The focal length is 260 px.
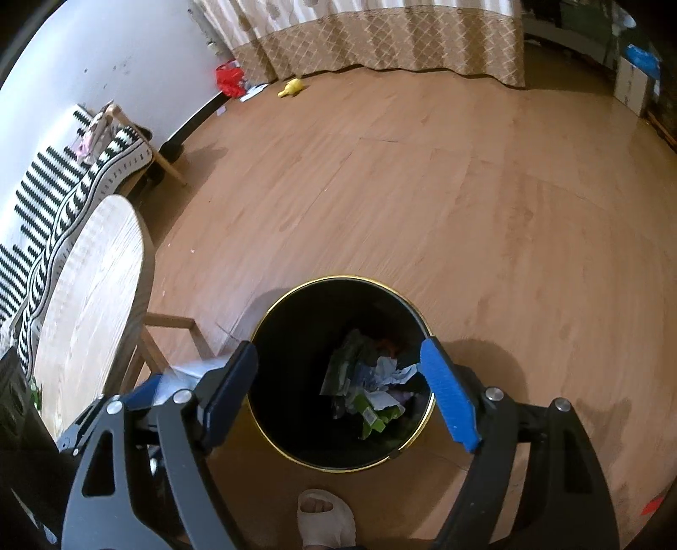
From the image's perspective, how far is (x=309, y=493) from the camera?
412 millimetres

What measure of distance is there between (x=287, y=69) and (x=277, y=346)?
192.7 cm

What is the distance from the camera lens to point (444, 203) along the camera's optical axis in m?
0.646

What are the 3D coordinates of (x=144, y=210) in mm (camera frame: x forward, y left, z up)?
(1260, 1230, 414)

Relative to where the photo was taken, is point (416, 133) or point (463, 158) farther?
point (416, 133)

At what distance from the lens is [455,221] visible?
2.011 feet

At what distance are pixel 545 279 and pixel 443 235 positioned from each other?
0.287m

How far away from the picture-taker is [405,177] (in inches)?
28.53

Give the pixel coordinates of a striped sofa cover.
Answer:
(64, 203)

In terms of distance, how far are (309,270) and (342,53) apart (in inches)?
57.40

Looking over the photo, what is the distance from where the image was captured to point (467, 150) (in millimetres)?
707

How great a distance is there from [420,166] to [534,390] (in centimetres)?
69.1

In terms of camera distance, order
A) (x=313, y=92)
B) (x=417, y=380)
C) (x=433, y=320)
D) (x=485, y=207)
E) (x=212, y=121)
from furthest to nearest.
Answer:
1. (x=212, y=121)
2. (x=313, y=92)
3. (x=485, y=207)
4. (x=433, y=320)
5. (x=417, y=380)

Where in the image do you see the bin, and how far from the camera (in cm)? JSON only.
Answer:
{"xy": [339, 280], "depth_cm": 33.7}

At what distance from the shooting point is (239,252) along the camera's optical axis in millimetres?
790

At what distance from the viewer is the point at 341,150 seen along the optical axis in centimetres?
87.0

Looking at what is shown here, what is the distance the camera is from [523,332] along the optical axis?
1.476ft

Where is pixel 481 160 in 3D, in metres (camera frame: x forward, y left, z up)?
(0.676, -0.450, 0.369)
